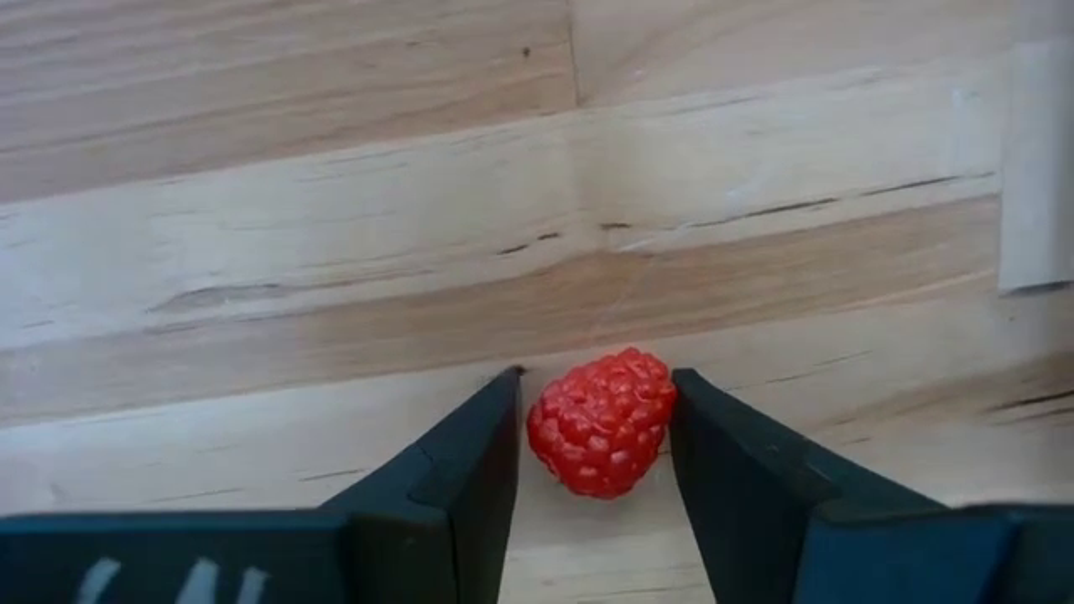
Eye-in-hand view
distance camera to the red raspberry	94 millimeters
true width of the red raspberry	28 millimeters
